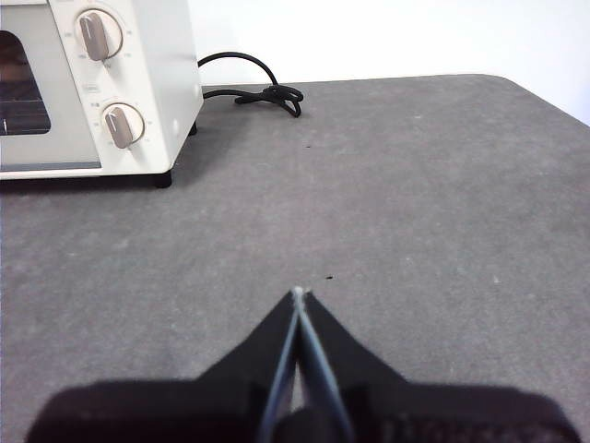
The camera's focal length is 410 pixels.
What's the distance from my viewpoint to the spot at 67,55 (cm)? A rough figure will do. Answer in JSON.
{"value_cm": 34}
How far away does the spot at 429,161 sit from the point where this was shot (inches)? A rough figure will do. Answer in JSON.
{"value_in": 19}
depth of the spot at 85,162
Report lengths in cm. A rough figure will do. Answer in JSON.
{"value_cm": 40}
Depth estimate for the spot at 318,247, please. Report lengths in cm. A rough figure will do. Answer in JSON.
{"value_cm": 35}
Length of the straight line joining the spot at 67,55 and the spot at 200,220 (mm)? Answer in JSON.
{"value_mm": 172}
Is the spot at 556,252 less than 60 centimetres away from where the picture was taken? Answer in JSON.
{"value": true}
